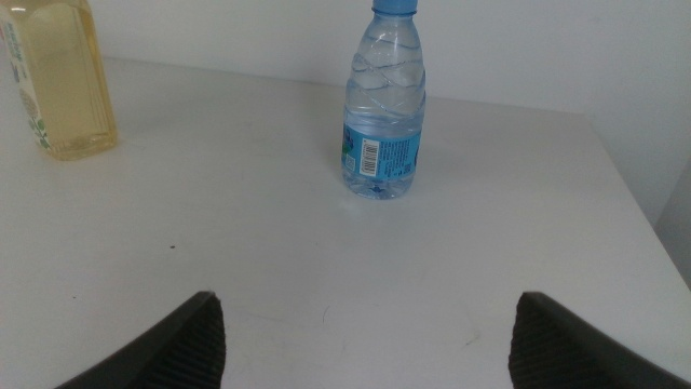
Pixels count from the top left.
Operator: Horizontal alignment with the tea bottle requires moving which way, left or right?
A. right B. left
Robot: B
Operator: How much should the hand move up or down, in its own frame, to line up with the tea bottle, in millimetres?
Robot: 13mm up
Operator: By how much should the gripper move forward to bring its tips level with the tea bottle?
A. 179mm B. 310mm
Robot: B
